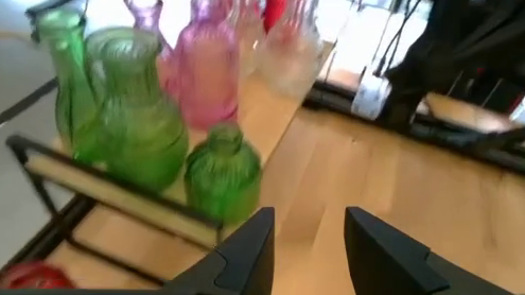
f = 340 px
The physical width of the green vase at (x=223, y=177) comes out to 60mm.
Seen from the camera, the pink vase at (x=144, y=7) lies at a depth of 316mm.
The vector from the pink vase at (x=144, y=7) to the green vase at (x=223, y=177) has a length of 182mm.
